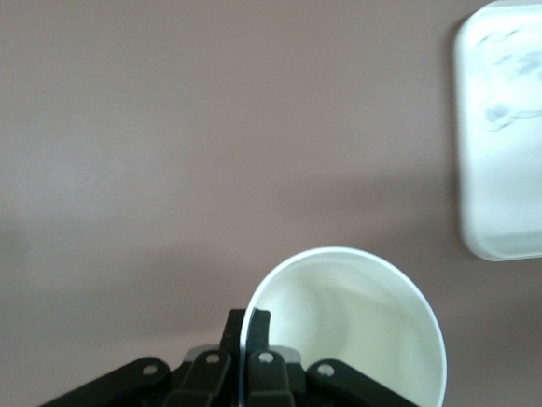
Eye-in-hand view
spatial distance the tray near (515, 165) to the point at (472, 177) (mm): 42
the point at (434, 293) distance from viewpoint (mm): 333
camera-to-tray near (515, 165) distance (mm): 325
